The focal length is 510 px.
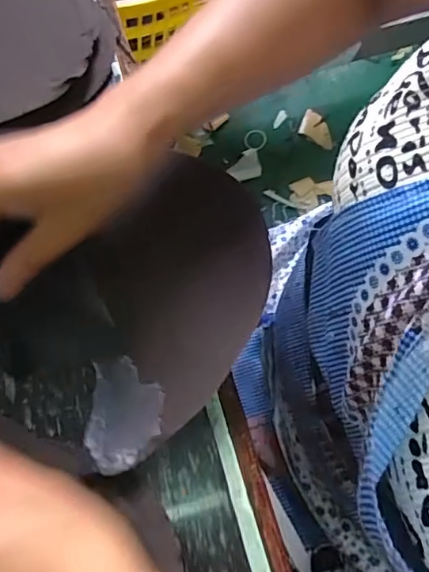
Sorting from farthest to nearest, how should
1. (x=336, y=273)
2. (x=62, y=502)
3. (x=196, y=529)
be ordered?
(x=196, y=529), (x=336, y=273), (x=62, y=502)

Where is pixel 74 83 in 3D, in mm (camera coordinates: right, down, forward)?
(-95, -138, 323)

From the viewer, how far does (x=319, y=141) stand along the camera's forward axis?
1212 millimetres

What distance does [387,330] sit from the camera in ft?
0.736

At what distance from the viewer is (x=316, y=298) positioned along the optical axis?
0.292 metres

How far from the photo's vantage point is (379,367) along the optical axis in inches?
9.34

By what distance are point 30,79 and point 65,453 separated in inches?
9.12

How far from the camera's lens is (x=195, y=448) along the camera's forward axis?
0.298m

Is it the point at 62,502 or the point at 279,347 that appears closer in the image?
the point at 62,502

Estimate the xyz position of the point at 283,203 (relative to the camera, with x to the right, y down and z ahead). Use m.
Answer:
(0.152, -0.193, 1.170)

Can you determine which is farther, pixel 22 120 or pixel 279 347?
pixel 279 347

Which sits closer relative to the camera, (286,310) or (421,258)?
(421,258)

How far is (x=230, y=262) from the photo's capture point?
0.327 m

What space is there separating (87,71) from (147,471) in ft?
0.839

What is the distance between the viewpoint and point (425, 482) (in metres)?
0.209

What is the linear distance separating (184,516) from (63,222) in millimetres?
171

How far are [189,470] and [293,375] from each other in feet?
0.385

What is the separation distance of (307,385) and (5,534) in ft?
0.736

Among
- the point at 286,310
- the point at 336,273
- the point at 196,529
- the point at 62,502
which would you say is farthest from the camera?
the point at 286,310

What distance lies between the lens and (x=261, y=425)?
1.464 feet

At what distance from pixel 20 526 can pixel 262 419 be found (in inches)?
10.92

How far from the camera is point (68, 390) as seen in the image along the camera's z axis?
0.963 feet

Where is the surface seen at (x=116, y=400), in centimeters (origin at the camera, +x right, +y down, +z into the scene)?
(-5.7, 6.4, 29.3)
